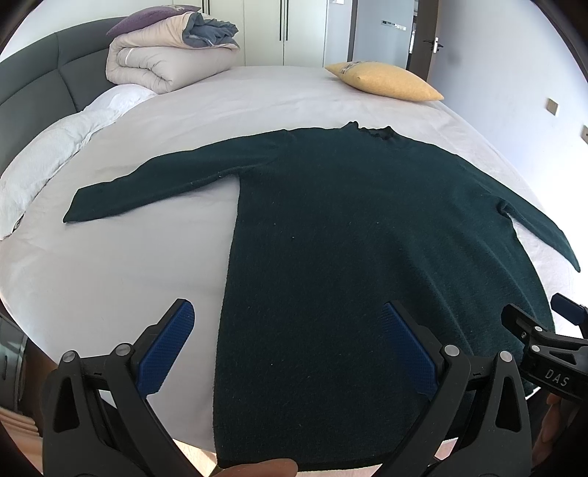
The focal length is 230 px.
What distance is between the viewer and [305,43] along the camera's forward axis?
62.41 inches

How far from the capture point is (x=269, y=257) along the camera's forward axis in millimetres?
229

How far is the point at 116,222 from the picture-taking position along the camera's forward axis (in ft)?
0.904

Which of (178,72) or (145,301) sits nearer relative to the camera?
(145,301)

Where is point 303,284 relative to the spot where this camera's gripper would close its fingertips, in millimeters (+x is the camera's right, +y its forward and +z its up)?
(14, 78, -10)

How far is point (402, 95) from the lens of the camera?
668 mm

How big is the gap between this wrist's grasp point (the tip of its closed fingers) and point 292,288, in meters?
0.076

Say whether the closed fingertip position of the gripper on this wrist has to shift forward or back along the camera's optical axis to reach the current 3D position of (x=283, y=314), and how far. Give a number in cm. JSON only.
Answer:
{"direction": "forward", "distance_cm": 5.8}

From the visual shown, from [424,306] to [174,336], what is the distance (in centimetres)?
21.1

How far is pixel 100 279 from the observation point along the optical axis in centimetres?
21.5

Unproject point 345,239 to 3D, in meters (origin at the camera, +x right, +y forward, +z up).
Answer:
(0.062, 0.243, -0.003)

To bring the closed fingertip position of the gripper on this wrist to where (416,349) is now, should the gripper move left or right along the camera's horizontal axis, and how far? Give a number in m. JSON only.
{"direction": "right", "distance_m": 0.050}

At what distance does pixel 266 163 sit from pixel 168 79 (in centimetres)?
90.2

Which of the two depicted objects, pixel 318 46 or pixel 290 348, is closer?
pixel 290 348

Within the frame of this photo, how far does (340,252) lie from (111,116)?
102.8cm

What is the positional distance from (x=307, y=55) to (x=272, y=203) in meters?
2.255

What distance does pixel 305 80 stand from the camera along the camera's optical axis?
32.37 inches

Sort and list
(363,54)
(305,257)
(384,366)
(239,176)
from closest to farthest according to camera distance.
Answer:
(384,366) → (305,257) → (239,176) → (363,54)

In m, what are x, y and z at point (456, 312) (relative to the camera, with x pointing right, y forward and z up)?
(0.174, 0.178, -0.079)

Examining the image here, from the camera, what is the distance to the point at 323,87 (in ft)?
2.403

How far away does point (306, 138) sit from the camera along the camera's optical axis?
0.401 meters

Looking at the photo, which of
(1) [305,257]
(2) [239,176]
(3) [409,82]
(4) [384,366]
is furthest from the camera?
(3) [409,82]

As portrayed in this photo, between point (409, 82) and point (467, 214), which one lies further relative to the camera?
point (409, 82)

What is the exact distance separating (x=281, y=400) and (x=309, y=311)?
0.082 meters

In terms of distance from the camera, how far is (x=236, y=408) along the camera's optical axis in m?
0.133

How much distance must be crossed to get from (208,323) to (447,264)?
0.267 m

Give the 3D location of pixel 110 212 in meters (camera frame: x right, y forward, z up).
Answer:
(-0.289, 0.284, 0.039)
